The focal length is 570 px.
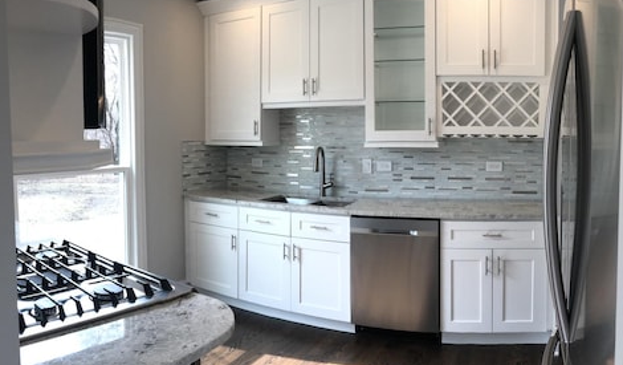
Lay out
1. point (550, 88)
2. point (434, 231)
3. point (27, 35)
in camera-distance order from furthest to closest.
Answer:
point (434, 231) > point (27, 35) > point (550, 88)

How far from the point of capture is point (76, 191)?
3784 millimetres

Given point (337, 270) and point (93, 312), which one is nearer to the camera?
point (93, 312)

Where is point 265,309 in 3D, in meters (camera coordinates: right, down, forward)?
(-0.34, 0.96, 4.25)

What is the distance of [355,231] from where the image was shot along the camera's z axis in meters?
3.67

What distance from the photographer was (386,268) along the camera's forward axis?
3605 mm

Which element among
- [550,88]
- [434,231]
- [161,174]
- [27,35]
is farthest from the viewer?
[161,174]

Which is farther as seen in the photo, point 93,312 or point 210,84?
point 210,84

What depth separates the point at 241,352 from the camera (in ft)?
11.5

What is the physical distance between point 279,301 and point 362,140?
1.37 metres

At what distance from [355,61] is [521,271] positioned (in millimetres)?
1768

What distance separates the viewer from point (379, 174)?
4.29 metres

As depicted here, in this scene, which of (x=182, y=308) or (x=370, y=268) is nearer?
(x=182, y=308)

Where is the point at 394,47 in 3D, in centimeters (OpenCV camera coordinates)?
(57, -92, 390)

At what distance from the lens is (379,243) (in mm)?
3610

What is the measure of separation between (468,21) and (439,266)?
5.17ft

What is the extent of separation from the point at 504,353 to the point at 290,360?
4.29ft

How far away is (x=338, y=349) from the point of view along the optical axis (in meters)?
3.55

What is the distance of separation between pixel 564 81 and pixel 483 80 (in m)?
2.76

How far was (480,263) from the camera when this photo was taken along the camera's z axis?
346 cm

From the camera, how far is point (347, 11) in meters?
3.97

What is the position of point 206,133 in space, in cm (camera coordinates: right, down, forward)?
(-89, -41, 480)

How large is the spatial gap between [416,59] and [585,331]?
3.13 m
